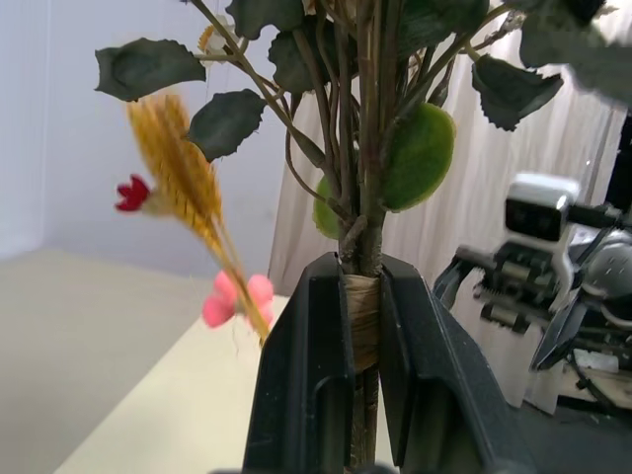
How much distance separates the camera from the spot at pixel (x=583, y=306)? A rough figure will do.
0.23 m
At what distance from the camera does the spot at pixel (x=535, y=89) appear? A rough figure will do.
0.09 m
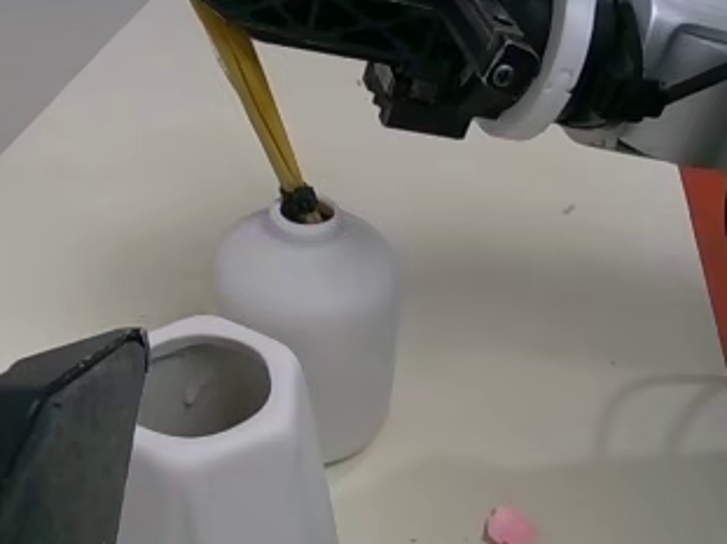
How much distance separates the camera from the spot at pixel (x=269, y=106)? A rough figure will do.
0.29 m
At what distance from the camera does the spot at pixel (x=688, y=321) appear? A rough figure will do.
0.43 m
